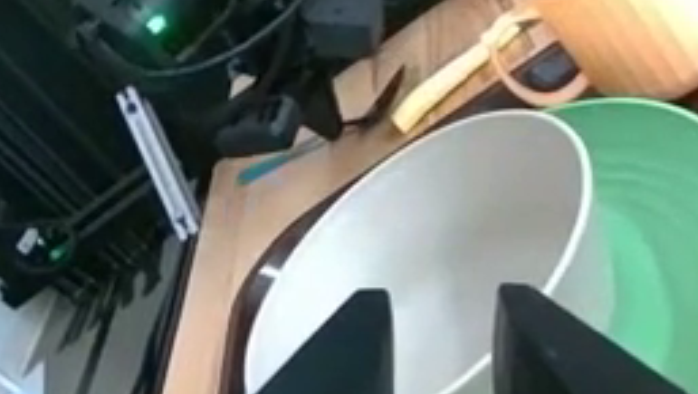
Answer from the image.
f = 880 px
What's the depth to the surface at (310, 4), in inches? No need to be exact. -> It's 24 inches away.
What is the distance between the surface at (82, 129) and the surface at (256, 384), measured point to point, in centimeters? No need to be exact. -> Around 277 centimeters.
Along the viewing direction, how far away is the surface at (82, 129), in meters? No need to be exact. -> Roughly 2.99 meters from the viewpoint.
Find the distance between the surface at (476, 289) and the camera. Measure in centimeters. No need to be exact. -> Close to 40 centimeters.
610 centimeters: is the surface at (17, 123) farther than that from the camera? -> No.
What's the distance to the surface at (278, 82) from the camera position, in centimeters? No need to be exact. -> That's 62 centimeters.
